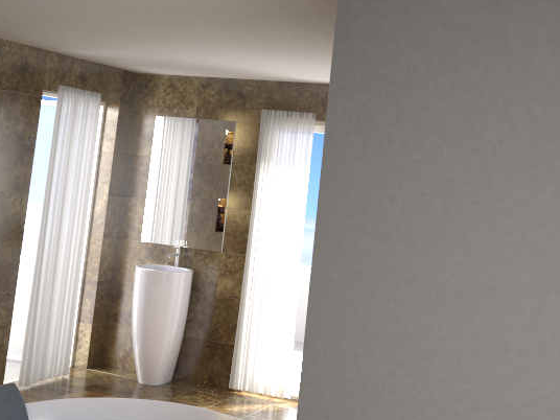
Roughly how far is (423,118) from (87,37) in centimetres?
343

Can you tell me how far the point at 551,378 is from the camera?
2.80m

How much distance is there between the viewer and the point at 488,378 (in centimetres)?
287

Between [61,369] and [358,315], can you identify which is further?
[61,369]

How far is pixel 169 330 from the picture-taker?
7.38m

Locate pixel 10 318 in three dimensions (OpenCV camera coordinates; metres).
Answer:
(-1.95, 0.76, 6.89)

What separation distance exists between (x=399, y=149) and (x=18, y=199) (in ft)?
14.5

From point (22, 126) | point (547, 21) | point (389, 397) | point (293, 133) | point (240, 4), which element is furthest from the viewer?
point (293, 133)

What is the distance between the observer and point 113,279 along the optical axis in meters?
7.99

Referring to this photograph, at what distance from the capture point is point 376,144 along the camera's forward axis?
3.02 m

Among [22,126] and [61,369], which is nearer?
[22,126]

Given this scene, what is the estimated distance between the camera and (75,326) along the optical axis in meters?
7.86

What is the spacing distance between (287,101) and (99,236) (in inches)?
77.5

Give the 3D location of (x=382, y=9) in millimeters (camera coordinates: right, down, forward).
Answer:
(350, -681, 3013)

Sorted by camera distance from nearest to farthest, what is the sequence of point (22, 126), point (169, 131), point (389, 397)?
point (389, 397) < point (22, 126) < point (169, 131)

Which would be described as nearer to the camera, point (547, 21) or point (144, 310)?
point (547, 21)

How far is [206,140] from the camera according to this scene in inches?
300

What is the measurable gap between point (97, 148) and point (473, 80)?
538 cm

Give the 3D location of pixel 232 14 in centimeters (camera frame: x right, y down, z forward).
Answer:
(-23, -95, 434)

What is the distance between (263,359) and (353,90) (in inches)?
181

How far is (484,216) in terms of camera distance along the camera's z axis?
2876 mm

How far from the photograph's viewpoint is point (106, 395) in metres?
6.56

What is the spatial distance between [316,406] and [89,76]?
4843mm
